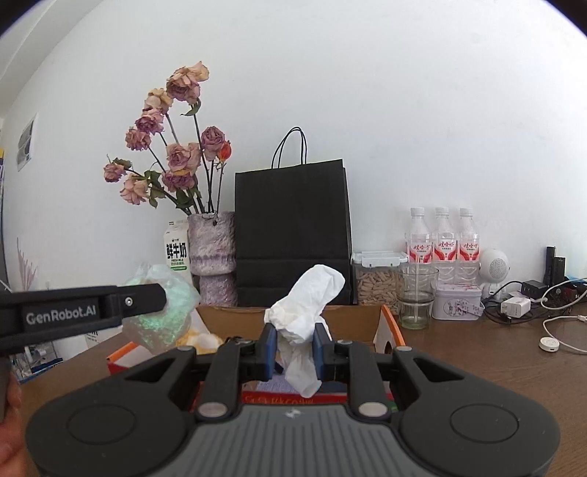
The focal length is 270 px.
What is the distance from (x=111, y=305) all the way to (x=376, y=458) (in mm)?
119

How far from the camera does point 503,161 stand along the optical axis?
50.1cm

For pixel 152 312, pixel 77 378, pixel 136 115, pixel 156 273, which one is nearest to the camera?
pixel 152 312

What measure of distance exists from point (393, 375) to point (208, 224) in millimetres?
582

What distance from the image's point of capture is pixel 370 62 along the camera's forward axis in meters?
0.544

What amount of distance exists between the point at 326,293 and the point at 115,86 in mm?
1205

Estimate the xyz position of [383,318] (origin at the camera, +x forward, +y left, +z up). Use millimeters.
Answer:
(381, -131, -78)

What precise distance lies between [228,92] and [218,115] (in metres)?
0.077

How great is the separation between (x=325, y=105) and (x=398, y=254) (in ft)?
1.334

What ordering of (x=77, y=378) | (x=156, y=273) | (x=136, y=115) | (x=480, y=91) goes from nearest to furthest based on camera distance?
(x=156, y=273) → (x=77, y=378) → (x=480, y=91) → (x=136, y=115)

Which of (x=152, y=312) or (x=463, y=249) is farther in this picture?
(x=463, y=249)

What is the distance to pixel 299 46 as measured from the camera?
22.72 inches

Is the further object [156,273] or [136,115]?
[136,115]

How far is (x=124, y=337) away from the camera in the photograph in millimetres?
482

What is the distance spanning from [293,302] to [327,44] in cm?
74.9

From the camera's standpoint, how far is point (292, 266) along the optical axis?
1.885ft

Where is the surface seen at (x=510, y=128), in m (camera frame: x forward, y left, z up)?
(0.475, -0.565, 0.355)

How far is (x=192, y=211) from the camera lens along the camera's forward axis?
0.659 metres

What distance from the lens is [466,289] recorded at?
46.6cm

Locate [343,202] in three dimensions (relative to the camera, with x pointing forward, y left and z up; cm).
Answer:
(51.8, -9.5, 12.1)

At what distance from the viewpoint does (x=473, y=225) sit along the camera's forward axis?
1.751 feet

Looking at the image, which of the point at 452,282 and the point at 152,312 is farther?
the point at 452,282

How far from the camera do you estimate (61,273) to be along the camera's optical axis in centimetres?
101.2
